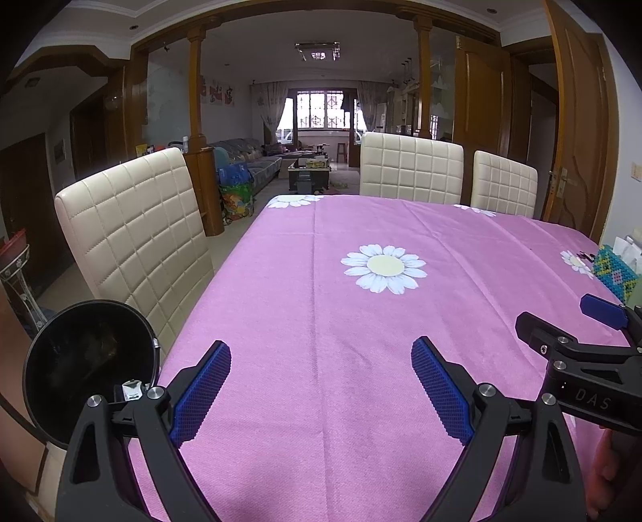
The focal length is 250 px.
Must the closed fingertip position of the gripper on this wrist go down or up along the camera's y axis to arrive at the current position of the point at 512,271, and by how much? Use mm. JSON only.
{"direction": "up", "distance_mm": 41}

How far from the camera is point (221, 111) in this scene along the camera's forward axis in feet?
11.248

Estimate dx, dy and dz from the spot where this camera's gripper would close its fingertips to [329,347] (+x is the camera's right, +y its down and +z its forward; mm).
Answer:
(8, 38, 112)

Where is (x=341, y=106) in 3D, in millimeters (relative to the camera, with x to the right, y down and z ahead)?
(457, -3858, 4718)

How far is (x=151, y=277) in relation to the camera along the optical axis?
0.450 meters

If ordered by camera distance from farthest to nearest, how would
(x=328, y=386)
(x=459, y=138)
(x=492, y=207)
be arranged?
(x=459, y=138)
(x=492, y=207)
(x=328, y=386)

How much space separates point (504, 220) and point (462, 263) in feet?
1.364

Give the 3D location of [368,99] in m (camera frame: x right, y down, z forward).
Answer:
(1.044, -3.937, 4.484)

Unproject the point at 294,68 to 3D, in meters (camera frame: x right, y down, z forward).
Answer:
(-0.554, -4.154, 3.699)

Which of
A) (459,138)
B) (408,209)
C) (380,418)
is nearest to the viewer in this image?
(380,418)

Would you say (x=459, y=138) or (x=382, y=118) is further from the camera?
(x=382, y=118)

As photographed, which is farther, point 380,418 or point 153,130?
point 153,130

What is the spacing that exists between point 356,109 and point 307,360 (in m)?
5.967

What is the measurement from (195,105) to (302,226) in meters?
2.116

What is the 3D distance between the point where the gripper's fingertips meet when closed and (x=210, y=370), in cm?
6.1

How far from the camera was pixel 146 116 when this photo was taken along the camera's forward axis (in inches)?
66.59

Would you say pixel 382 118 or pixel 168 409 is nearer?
pixel 168 409

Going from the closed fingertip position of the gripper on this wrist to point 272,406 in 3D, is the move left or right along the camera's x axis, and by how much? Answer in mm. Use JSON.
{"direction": "left", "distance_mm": 41}

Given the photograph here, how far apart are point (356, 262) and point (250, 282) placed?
163mm

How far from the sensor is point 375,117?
15.354ft

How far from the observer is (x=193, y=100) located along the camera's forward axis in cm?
159.5

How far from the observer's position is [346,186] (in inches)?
148.38

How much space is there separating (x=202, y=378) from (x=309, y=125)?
608.9 cm

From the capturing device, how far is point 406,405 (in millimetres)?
183

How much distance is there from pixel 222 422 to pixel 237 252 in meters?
0.298

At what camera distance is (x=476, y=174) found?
77.8 cm

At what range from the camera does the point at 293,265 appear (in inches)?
14.67
